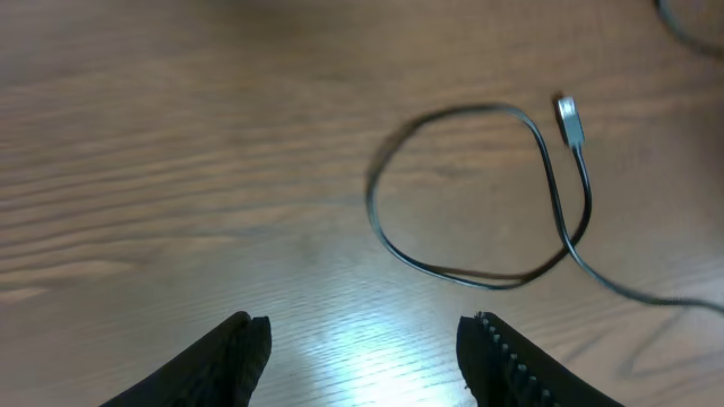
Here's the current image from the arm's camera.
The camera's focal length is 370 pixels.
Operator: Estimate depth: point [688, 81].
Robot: 342 mm
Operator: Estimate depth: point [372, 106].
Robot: 292 mm
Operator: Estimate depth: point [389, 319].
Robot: 306 mm
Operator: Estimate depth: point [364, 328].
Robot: 303 mm
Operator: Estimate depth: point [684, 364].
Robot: 363 mm
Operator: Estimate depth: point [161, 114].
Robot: 266 mm
